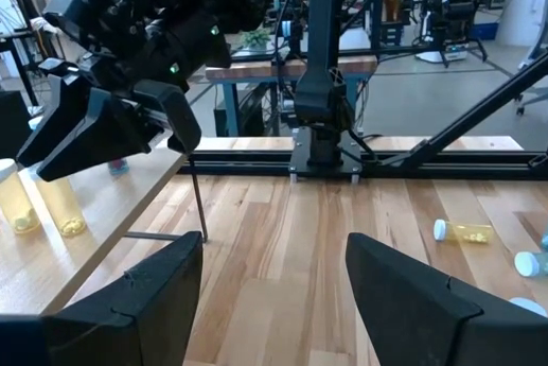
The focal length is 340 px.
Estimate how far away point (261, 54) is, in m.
1.611
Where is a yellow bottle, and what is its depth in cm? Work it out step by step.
Position in the image: (449, 230)
Edge pixels: (433, 229), (491, 234)
Span in pixels = √((491 - 433)² + (234 - 229)²) = 58 px
Actual span ≈ 7.1 cm
Distance = focal length · actual span / span in pixels = 340 · 7.1 / 58 = 41.6 cm
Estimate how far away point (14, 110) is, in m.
2.840
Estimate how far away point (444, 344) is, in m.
0.063
